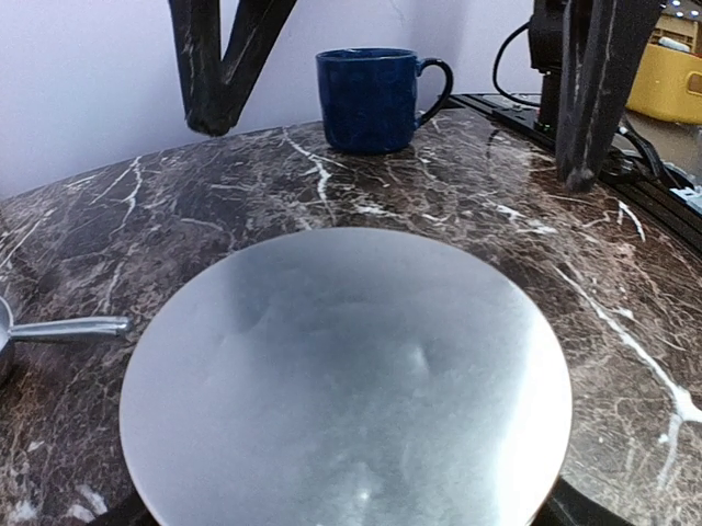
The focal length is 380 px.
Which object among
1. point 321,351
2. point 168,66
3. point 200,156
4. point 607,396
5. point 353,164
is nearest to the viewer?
point 321,351

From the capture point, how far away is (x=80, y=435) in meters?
0.116

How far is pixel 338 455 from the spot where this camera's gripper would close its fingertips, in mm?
51

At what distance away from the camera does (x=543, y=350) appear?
0.200 ft

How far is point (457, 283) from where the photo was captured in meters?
0.076

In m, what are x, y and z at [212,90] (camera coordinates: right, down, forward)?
(-0.035, -0.047, 0.090)

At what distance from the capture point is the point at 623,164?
26.2cm

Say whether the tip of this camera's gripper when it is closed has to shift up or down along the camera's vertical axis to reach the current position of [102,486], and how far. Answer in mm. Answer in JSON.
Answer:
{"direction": "down", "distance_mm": 26}

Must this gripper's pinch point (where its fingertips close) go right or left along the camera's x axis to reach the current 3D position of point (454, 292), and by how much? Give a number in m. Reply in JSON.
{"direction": "right", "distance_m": 0.020}

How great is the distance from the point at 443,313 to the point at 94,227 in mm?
285

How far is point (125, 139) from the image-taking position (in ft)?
1.369

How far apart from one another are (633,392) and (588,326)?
4.0cm

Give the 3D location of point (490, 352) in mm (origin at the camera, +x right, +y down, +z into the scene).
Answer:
(26, 16, 62)

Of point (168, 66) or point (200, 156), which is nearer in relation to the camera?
point (200, 156)

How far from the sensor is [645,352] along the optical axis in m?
0.129

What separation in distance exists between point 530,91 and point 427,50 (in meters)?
0.214

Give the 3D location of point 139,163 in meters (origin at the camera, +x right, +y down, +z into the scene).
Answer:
(-0.223, -0.110, 0.363)

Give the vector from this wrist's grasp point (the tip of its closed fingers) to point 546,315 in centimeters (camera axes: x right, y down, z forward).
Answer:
(9.2, -3.1, 6.3)

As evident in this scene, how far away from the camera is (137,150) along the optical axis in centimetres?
42.6

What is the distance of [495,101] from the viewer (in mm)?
465

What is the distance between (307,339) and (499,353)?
0.113ft

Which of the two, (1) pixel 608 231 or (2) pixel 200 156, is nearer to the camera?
(1) pixel 608 231

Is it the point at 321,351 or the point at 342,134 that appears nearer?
the point at 321,351

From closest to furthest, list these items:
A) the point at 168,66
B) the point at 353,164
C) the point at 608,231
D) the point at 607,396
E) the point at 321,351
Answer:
the point at 321,351 → the point at 607,396 → the point at 608,231 → the point at 353,164 → the point at 168,66

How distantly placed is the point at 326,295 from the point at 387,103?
0.260m

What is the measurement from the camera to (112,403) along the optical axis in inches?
5.10

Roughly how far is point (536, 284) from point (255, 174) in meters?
0.227
